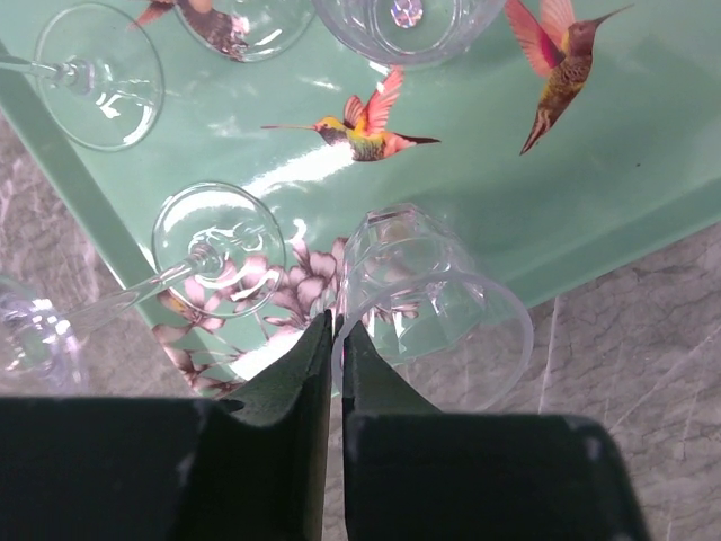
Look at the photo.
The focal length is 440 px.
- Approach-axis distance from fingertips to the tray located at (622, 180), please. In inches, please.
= 3.1
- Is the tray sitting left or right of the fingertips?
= right
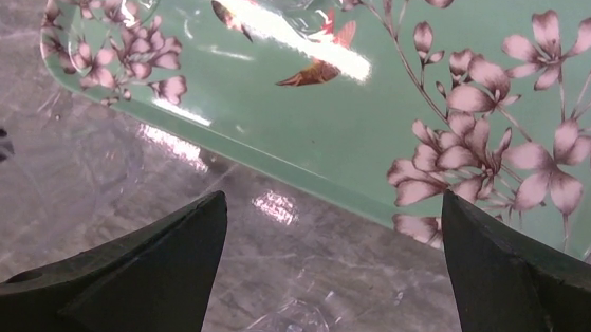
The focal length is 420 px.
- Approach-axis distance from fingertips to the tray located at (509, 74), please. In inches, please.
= 5.3
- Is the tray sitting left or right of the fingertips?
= right
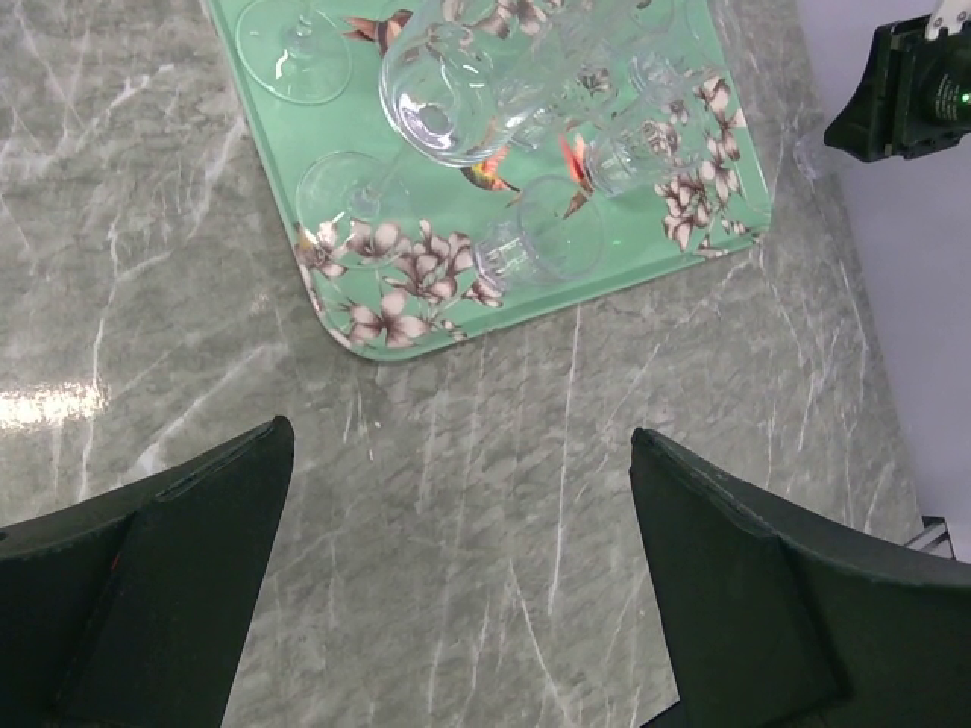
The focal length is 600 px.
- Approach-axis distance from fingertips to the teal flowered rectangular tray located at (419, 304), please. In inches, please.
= 7.4
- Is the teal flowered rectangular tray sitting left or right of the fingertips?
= left
